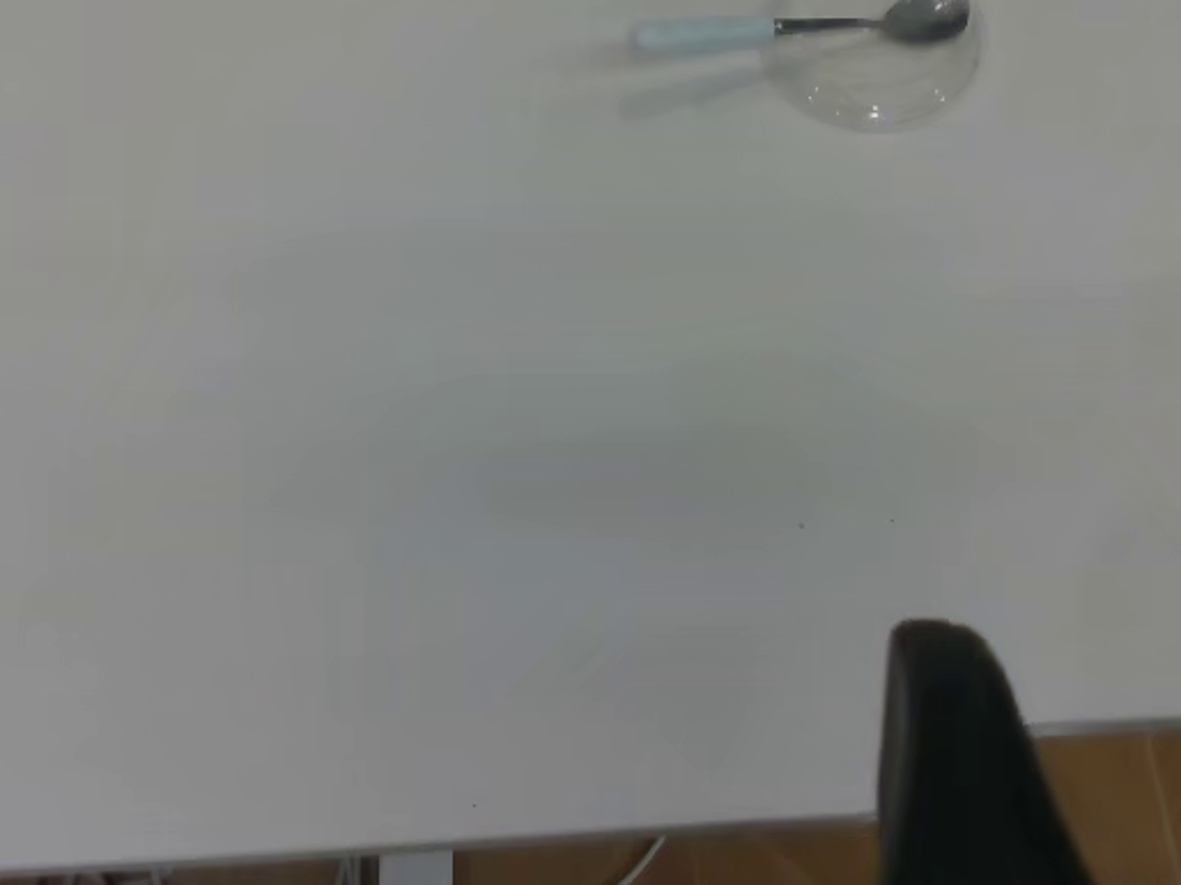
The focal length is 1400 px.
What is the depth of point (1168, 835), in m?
1.215
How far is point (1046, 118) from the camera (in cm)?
55.5
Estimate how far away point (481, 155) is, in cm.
55.3
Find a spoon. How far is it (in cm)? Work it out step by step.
Location: (929, 14)
Opposite edges: (643, 50), (969, 10)
Apparent span = √((969 − 643)² + (50 − 10)²) = 328 px
Real span ≈ 13.3 cm
Distance = focal length × real span / apparent span = 1400 × 13.3 / 328 = 56.8 cm
